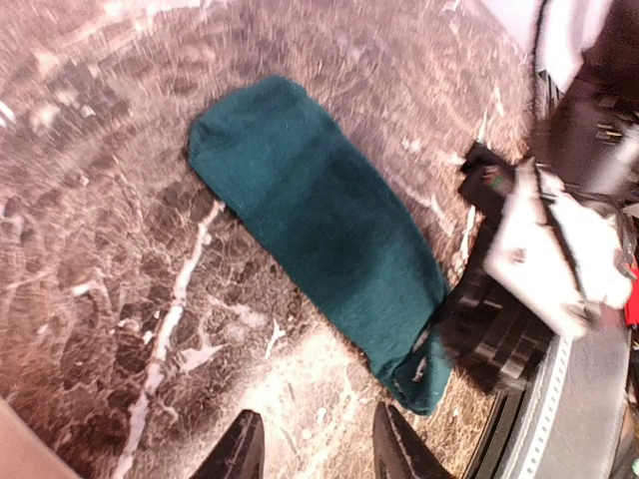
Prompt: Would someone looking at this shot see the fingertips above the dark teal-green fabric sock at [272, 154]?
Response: No.

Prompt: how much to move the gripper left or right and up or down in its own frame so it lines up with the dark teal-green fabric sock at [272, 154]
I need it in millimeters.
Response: Shift 21 mm left and 57 mm up.

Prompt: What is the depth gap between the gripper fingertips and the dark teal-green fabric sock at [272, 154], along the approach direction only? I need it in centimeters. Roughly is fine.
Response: It's 10 cm.

